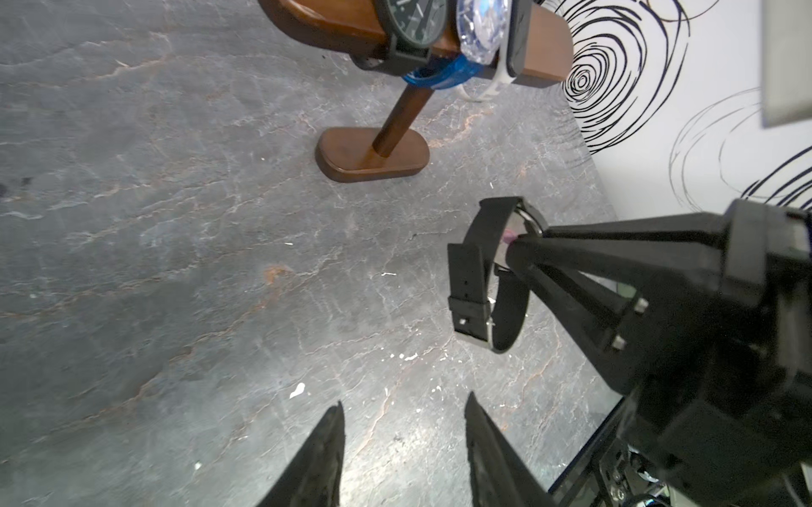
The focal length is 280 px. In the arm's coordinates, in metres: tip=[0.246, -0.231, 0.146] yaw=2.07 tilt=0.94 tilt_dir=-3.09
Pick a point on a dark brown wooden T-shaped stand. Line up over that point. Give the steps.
Dark brown wooden T-shaped stand: at (359, 154)
Where the gripper would land: (305, 388)
Offset right in the image ~ 0.024 m
Offset up in the image ~ 0.191 m
Image right, in the arm's axes = (cos(yaw), sin(yaw)) = (cos(2.07), sin(2.07)) = (-0.479, 0.878)
Image up, in the arm's axes = (-sin(yaw), cos(yaw)) = (-0.878, -0.479)
Move = offset right * image right + offset up * image up = 0.024 * (-0.479, 0.878) + 0.191 * (-0.878, -0.479) = (-0.179, -0.070) m
Target = tip + move = (0.246, -0.231) + (-0.179, -0.070) = (0.067, -0.301) m
Length of the move = sqrt((-0.179)**2 + (-0.070)**2) = 0.192 m
Lined up already (within 0.02 m)? 0.192 >= 0.02, so no
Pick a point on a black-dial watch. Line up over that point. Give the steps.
Black-dial watch: at (412, 20)
Where the gripper would land: (305, 388)
Offset right in the image ~ -0.003 m
Offset up in the image ~ 0.162 m
Image right, in the arm's axes = (cos(yaw), sin(yaw)) = (cos(2.07), sin(2.07)) = (-0.479, 0.878)
Image up, in the arm's axes = (-sin(yaw), cos(yaw)) = (-0.878, -0.479)
Move = offset right * image right + offset up * image up = -0.003 * (-0.479, 0.878) + 0.162 * (-0.878, -0.479) = (-0.141, -0.080) m
Target = tip + move = (0.246, -0.231) + (-0.141, -0.080) = (0.105, -0.311) m
Length of the move = sqrt((-0.141)**2 + (-0.080)**2) = 0.162 m
Lined up already (within 0.02 m)? 0.162 >= 0.02, so no
